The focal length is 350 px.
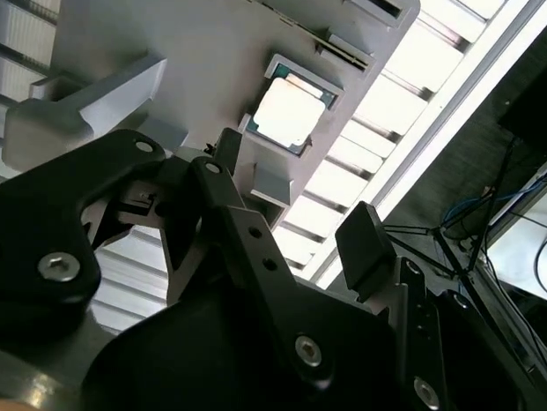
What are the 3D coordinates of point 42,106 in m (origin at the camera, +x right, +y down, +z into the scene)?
(-0.093, -0.040, 0.139)

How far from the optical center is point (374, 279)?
126 mm

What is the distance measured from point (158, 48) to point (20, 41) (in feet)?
0.339

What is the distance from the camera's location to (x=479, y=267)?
1.012m

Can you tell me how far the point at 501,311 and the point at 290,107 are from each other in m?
1.122

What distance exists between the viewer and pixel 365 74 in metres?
0.231

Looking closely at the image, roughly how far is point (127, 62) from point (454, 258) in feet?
3.552

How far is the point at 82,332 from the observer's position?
0.201 ft

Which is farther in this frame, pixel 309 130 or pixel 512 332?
pixel 512 332

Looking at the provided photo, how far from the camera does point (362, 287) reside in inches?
5.13

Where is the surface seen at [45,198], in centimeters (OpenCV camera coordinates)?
(-4.8, -0.2, 7.2)

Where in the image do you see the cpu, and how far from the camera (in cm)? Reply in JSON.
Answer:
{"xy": [289, 111], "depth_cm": 25.4}

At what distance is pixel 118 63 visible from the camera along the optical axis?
0.832 feet

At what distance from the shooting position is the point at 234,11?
0.234 meters

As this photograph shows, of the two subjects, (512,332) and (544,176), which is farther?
(512,332)

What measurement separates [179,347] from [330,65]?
0.234m

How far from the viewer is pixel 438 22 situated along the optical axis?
240 millimetres

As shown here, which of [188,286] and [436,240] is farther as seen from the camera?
[436,240]
